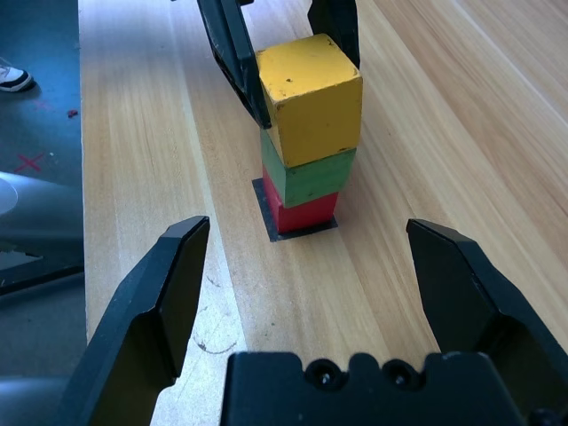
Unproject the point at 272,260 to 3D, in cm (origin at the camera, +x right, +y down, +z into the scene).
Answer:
(-0.4, 3.2, 23.5)

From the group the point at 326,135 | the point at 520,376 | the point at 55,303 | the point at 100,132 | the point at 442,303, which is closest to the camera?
the point at 520,376

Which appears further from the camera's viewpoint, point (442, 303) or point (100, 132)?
point (100, 132)

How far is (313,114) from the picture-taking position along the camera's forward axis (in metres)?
0.146

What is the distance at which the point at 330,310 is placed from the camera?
0.219 m

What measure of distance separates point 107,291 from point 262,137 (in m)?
0.139

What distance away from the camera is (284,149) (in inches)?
6.16

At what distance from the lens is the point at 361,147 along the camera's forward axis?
0.929 feet

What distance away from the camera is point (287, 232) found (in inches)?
9.64

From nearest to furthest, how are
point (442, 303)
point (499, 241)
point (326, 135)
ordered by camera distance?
point (442, 303) → point (326, 135) → point (499, 241)

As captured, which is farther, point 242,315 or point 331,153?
point 242,315

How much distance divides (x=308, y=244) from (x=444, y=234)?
139mm

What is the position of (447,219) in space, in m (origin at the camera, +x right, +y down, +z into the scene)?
(0.122, 0.006, 0.252)

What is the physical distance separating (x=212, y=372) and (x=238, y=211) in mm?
107

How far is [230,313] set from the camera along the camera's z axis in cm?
21.8

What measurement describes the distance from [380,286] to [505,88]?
0.769 ft

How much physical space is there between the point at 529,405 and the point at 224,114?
0.276 metres

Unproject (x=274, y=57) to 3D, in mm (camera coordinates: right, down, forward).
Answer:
(-2, -68, 153)

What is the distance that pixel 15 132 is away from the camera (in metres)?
1.265

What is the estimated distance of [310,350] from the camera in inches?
8.17

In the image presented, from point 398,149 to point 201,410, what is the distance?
23.0cm

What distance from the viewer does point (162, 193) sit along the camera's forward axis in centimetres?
26.0

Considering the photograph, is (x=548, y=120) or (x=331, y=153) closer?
(x=331, y=153)
